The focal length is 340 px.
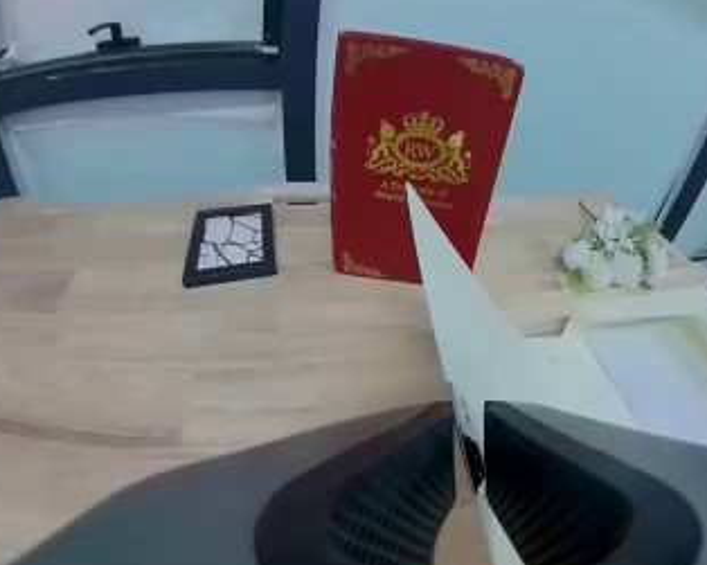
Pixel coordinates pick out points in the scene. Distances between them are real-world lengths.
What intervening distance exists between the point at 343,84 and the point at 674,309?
446 millimetres

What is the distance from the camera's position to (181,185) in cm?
93.8

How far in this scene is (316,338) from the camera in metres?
0.367

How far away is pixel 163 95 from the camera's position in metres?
0.766

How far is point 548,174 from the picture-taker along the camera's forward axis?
1.004 meters

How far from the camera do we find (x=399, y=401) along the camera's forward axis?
0.312m

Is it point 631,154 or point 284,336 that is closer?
point 284,336

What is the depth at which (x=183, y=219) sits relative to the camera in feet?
1.705

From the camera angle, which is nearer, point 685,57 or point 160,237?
point 160,237

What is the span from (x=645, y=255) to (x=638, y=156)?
3.305ft

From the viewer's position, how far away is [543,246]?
0.479 meters

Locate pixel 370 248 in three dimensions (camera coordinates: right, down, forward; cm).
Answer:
(1.9, -3.9, 40.3)

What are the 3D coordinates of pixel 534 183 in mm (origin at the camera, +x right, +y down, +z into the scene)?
(615, -344, 1029)

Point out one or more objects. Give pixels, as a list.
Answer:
- cover [469,314]

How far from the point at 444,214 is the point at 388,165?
81 mm

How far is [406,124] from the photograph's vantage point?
29.9 cm

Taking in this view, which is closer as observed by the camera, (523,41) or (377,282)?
(377,282)

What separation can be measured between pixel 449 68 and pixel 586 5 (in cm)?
87.4
